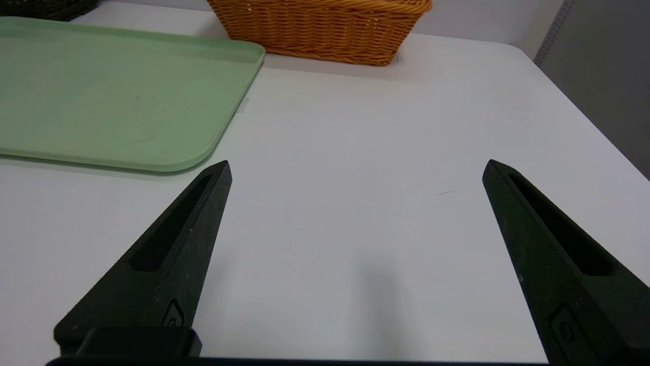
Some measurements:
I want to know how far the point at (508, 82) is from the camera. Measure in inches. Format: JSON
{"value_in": 17.8}

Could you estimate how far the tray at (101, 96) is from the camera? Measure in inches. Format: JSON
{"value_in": 13.3}

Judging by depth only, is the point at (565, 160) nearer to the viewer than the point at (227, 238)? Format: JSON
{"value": false}

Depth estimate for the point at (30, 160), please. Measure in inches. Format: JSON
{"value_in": 10.3}

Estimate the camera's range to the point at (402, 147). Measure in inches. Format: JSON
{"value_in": 12.4}

